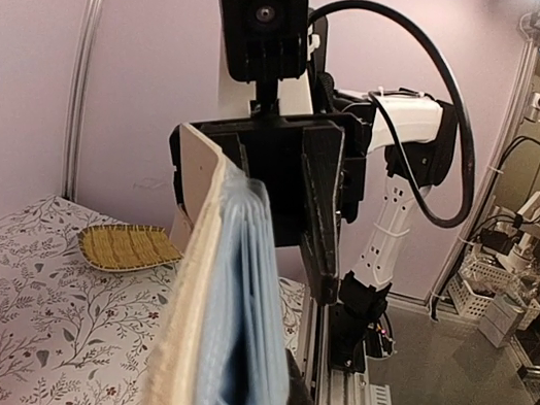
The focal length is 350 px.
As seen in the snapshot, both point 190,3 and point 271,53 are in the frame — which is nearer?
point 271,53

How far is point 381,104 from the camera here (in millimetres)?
331

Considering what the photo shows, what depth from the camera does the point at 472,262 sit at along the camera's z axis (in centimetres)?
91.3

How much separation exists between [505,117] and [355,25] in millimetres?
405

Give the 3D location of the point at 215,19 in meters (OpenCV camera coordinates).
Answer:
(-0.116, -0.407, 0.699)

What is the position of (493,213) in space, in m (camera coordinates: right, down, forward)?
(0.527, 0.032, 0.717)

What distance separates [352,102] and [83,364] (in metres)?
0.482

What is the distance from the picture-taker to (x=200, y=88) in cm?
75.6

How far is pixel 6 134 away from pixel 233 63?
2.364ft

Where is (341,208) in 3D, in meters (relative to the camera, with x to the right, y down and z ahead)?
(0.039, 0.003, 0.188)

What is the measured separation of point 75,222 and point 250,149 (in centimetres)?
74.4

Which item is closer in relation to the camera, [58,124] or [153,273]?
[153,273]

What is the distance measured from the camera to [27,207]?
73.0 cm

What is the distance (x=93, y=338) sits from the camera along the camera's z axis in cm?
46.8

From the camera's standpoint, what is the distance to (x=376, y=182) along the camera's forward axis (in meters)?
0.781

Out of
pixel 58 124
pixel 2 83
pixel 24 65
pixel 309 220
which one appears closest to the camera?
pixel 309 220

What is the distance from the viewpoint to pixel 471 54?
0.641 metres

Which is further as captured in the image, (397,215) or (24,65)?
(24,65)

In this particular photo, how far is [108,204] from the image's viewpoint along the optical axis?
0.892 meters

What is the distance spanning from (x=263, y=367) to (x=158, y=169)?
82.9cm

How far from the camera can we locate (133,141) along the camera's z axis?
0.823 meters

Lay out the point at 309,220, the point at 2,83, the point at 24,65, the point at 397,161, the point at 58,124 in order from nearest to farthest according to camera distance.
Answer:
the point at 309,220 < the point at 397,161 < the point at 2,83 < the point at 24,65 < the point at 58,124

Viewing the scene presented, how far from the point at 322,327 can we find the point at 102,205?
0.657 metres
